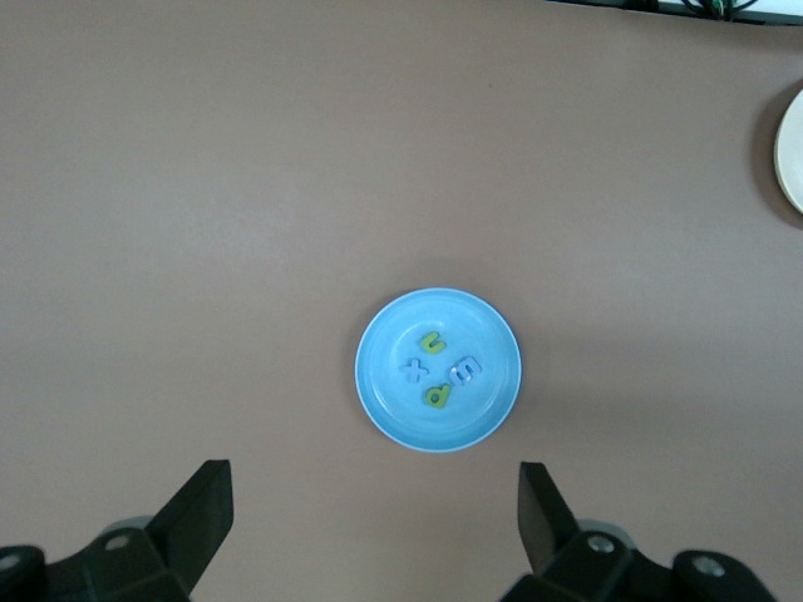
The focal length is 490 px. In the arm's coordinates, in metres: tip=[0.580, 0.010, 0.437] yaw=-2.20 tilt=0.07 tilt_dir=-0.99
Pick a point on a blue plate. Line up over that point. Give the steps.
Blue plate: at (379, 364)
Where the gripper would land: (389, 349)
Gap right in the picture ~ -0.013 m
Gap up in the picture ~ -0.018 m
Picture right, in the arm's axes = (cos(yaw), sin(yaw)) = (cos(-2.20), sin(-2.20)) = (-0.589, -0.808)
Picture up, in the arm's axes = (-sin(yaw), cos(yaw)) = (0.808, -0.589)
Move = gap right * picture right + gap up * picture up = -0.013 * (-0.589, -0.808) + (-0.018) * (0.808, -0.589) = (-0.007, 0.021) m
Target = tip + move = (0.580, 0.010) + (-0.007, 0.021) = (0.573, 0.031) m
Distance to move = sqrt((-0.007)**2 + 0.021**2) = 0.022 m
Lined up to begin with (within 0.02 m)? 0.022 >= 0.02, so no
